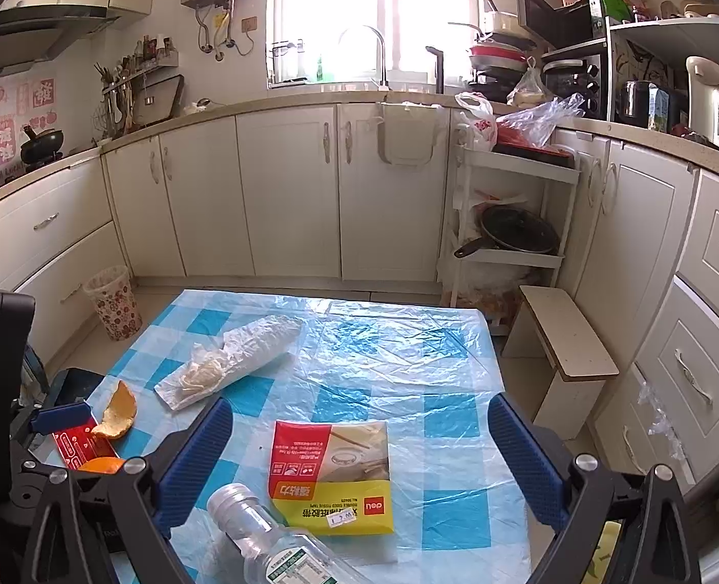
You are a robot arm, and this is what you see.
1. between the spot at pixel [447, 73] and the spot at pixel [581, 515] which is further from camera
the spot at pixel [447, 73]
2. between the spot at pixel [503, 369] and the spot at pixel [304, 67] which is further from camera
the spot at pixel [304, 67]
3. At what distance from the camera does the spot at pixel [116, 263] appear? Give it in meters.
1.21 meters
4. Find the depth of the spot at pixel [144, 200]. Give it in meters.
1.12 meters
5. Camera distance of the spot at pixel [196, 240]? Give it in meters.
1.22 meters
6. Estimate the real-world distance between the spot at pixel [144, 200] and the spot at pixel [447, 73]. Give it in meters.
1.55 meters
